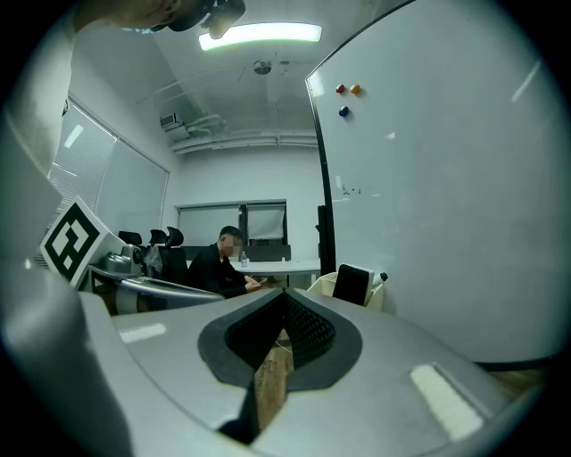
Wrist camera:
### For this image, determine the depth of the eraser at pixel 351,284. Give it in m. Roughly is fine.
0.18 metres

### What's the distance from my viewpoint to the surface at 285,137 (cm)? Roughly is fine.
203 centimetres

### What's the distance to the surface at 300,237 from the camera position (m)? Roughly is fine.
2.19 metres

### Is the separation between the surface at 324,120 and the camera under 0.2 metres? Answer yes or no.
No

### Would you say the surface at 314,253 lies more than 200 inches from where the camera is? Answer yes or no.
No

